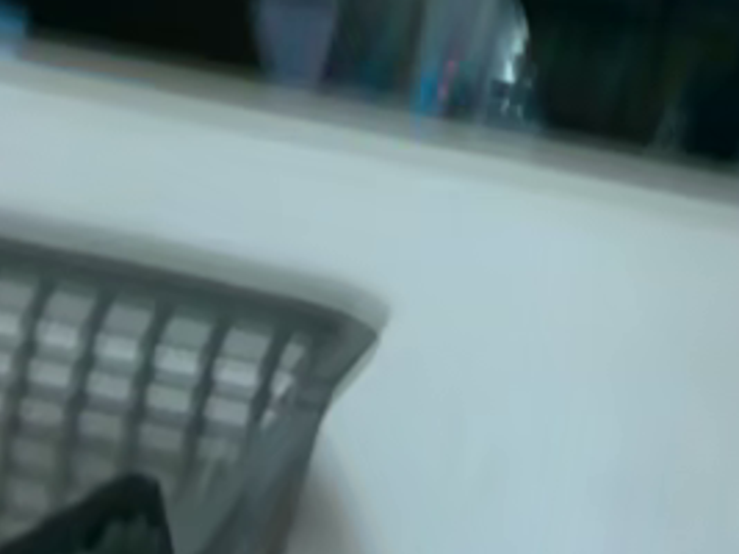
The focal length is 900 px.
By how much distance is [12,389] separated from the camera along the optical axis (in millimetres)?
575

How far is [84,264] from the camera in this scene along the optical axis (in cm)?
55.9

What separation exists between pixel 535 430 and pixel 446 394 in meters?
0.07

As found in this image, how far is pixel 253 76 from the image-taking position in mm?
715

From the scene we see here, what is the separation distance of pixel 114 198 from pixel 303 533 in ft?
0.97

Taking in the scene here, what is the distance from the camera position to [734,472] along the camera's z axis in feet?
2.14

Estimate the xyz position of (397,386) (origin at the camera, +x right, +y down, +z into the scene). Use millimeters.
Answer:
(23, 82, 697)

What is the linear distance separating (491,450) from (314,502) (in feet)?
0.47

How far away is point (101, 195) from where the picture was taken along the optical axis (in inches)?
28.57

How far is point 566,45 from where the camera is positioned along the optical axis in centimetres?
66.3

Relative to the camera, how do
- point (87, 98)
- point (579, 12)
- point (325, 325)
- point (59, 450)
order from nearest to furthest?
point (325, 325), point (59, 450), point (579, 12), point (87, 98)

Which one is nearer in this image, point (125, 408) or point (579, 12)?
point (125, 408)

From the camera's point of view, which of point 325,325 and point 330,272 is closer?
point 325,325

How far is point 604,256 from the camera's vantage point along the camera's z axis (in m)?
0.65

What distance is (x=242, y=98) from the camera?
69.9cm

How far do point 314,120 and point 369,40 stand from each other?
7.7cm

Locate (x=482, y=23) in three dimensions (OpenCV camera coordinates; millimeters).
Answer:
(87, -194, 673)

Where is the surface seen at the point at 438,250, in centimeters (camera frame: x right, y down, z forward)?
(5.3, -2.0, 67.4)

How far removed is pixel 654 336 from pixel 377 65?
0.29 m

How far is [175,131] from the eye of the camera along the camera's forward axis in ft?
2.31

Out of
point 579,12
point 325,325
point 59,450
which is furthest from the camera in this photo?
point 579,12

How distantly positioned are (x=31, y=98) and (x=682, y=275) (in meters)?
0.51

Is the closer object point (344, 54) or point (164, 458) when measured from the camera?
point (164, 458)
